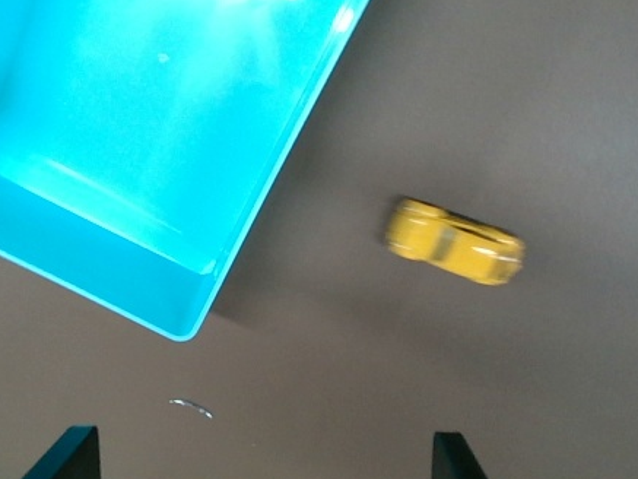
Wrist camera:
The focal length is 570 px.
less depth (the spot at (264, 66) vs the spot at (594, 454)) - The spot at (264, 66)
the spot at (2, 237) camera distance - 40.2 centimetres
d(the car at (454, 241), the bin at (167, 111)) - 25.3 centimetres
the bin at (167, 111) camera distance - 45.6 centimetres
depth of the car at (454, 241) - 45.2 centimetres
